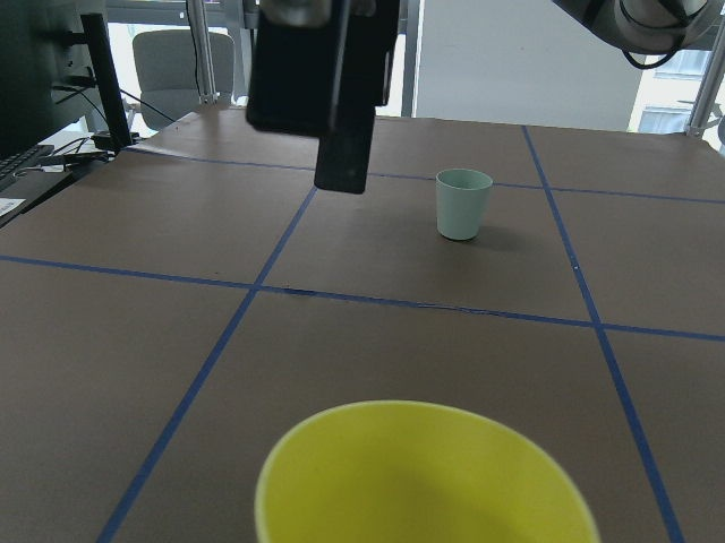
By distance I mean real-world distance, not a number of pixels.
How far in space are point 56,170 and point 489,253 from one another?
0.883 metres

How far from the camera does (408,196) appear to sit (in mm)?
887

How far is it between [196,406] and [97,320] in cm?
18.5

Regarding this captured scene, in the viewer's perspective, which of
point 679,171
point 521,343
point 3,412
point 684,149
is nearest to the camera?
point 3,412

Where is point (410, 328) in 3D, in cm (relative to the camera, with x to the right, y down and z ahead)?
(5.3, 6.1, 57.9)

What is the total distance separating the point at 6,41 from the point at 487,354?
897 mm

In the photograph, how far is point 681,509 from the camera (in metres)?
0.398

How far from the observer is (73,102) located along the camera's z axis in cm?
105.9

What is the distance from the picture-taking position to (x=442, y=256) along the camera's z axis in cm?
71.7

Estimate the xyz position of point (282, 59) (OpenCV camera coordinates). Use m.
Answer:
(-0.020, -0.053, 0.131)

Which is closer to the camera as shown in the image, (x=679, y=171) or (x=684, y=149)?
(x=679, y=171)

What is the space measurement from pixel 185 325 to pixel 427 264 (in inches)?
12.37

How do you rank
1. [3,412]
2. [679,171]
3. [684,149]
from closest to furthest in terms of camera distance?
[3,412] < [679,171] < [684,149]

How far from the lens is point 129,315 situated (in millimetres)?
584

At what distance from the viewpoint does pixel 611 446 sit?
448 mm

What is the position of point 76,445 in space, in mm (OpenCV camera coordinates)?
(-235, 141, 431)

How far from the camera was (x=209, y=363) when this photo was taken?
0.520m

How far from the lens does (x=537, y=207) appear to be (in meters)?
0.867

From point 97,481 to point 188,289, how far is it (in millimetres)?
269

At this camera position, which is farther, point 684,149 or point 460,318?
point 684,149

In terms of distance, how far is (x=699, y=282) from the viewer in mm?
681

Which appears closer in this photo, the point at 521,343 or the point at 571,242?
the point at 521,343

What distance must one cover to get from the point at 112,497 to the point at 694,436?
48.5 cm
